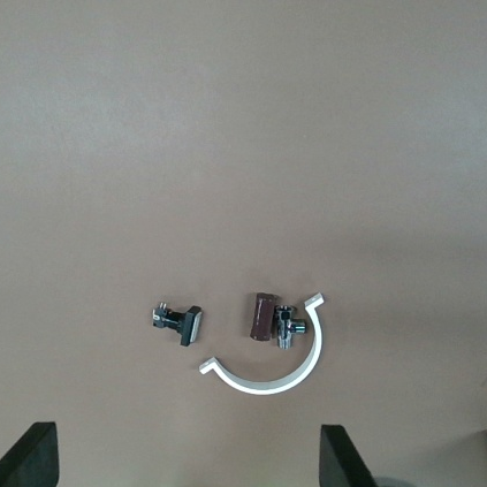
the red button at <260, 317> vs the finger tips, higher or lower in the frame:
higher
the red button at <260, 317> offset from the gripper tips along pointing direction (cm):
44
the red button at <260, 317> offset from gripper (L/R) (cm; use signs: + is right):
+7
